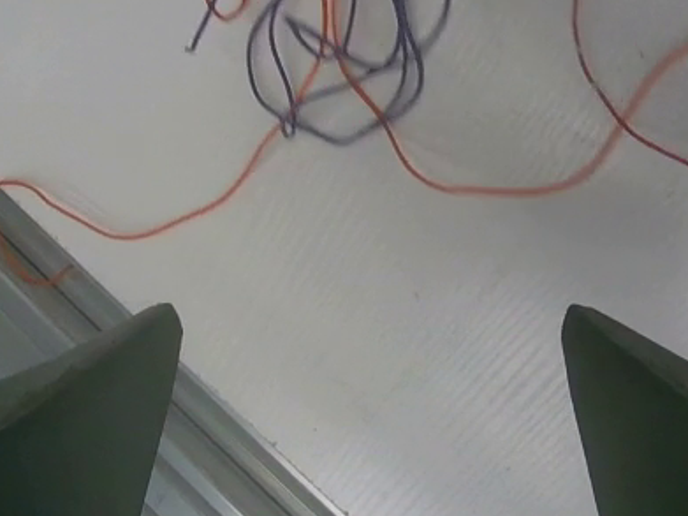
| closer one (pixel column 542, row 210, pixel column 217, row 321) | Pixel column 542, row 210. |
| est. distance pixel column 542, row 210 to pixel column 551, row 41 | 6.1cm. |
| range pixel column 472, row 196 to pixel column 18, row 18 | 24.4cm. |
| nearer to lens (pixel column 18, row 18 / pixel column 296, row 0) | Pixel column 296, row 0. |
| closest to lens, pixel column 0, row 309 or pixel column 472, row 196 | Pixel column 472, row 196. |
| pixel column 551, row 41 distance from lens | 24.2cm. |
